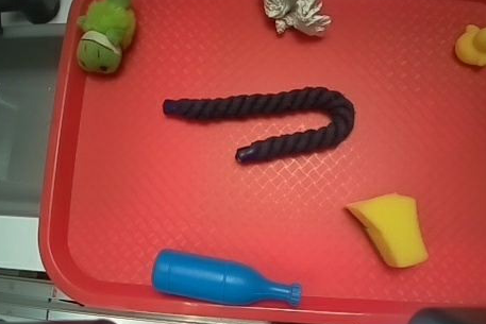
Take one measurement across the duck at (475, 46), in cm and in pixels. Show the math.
Actual size: about 3.1 cm
Edges: (468, 64), (483, 27)
Size in pixels = sqrt((483 - 468)^2 + (64 - 27)^2) = 40 px
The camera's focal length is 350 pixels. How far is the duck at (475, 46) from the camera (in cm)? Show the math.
Depth = focal length * actual size / size in pixels = 350 * 3.1 / 40 = 27.1 cm
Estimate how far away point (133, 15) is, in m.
0.302
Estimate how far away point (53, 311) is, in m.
0.303
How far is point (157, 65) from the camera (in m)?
0.305
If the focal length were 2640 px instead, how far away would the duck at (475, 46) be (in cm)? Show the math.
Depth = focal length * actual size / size in pixels = 2640 * 3.1 / 40 = 204.6 cm
